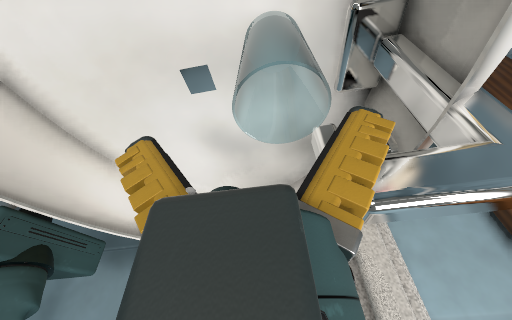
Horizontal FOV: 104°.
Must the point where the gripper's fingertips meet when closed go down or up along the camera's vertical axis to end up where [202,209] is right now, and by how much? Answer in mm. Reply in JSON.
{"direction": "down", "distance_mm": 23}

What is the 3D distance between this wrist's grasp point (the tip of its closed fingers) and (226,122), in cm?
19.6

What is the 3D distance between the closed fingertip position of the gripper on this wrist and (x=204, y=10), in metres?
0.157

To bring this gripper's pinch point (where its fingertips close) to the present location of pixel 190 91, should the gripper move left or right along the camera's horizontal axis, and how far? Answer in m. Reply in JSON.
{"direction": "left", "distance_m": 0.084}

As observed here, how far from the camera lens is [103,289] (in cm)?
78.9

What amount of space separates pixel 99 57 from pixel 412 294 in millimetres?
875

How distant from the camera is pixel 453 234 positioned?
714 mm

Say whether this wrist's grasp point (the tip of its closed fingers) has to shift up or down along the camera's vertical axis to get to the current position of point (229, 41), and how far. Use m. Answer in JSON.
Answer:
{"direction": "up", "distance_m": 0.117}

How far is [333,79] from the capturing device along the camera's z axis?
266 millimetres

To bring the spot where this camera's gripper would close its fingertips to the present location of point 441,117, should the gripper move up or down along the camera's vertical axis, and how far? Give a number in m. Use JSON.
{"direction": "up", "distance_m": 0.019}

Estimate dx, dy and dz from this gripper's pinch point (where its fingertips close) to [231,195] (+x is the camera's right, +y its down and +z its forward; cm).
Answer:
(-0.2, 2.1, -8.9)

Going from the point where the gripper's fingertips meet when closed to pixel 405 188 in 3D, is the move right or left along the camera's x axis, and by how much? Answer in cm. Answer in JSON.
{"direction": "right", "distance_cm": 8.9}

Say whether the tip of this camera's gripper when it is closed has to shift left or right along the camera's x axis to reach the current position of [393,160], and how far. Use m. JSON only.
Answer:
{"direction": "right", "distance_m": 0.090}

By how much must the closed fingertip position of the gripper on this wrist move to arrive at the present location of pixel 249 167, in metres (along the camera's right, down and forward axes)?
(-0.010, 0.029, 0.288)

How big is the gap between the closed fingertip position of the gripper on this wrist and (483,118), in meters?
0.156

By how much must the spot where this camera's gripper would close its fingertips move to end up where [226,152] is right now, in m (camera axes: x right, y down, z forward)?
(-0.052, -0.001, 0.244)

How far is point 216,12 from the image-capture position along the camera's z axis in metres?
0.199

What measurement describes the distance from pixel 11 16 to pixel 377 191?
35.1 cm

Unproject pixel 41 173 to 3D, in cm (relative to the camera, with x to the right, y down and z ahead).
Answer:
(-28.9, 1.8, 27.0)

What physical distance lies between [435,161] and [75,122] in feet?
1.378
